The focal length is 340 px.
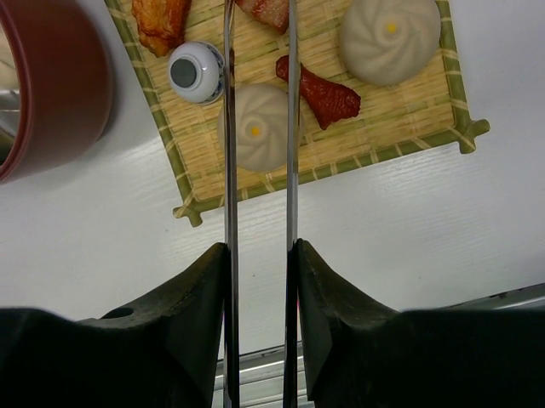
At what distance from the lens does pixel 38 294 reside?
337 millimetres

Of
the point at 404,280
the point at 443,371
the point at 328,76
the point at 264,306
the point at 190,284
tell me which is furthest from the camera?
the point at 264,306

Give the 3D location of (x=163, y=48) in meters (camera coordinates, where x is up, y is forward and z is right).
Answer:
(0.106, 0.223, -0.074)

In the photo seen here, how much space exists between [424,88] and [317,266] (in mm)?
168

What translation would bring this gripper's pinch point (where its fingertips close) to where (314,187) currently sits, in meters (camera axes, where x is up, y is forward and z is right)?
(0.034, 0.113, 0.037)

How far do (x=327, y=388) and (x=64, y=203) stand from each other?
305 millimetres

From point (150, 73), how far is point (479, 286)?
12.06 inches

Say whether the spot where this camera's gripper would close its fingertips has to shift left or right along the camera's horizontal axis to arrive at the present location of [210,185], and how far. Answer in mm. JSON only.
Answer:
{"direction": "left", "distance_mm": 43}

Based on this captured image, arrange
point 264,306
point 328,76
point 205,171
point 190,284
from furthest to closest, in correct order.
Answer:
point 264,306 → point 205,171 → point 328,76 → point 190,284

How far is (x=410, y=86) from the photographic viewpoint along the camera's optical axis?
221 mm

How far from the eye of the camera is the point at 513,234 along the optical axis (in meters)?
0.255

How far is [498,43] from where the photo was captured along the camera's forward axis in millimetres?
215

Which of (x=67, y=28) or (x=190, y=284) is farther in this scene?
(x=67, y=28)

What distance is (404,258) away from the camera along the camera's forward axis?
27.3 cm

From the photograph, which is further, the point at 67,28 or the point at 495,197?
the point at 495,197

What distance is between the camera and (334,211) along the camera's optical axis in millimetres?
267

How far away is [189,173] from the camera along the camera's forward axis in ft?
0.841

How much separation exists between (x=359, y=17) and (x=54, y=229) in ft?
1.010

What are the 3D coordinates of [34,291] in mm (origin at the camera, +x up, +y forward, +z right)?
(-87, 337, -243)

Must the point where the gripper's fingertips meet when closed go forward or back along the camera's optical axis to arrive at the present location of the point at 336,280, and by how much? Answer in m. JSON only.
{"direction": "back", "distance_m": 0.051}

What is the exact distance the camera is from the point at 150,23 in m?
0.210

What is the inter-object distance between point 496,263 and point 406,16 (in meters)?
0.200

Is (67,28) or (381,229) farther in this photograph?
(381,229)

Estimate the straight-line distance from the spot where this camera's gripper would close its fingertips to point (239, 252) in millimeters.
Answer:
145

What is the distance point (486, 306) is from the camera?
0.907ft

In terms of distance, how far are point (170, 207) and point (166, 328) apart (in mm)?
232

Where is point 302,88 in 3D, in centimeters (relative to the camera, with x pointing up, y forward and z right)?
(7.8, 22.2, 1.9)
